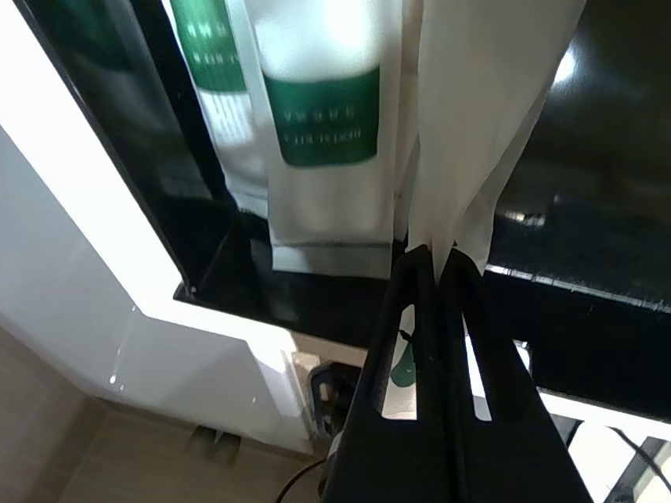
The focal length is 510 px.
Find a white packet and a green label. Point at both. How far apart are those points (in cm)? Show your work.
White packet: at (319, 45), depth: about 10.4 cm
Green label: at (326, 110), depth: about 11.7 cm
Gap across the image: about 0.9 cm
Depth gap = 11.7 - 10.4 = 1.3 cm
Distance = sqrt(gap across the image^2 + depth gap^2) = sqrt(0.9^2 + 1.3^2) = 1.6 cm
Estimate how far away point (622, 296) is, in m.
0.183
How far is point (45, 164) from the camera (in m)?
0.225
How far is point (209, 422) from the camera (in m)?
1.378
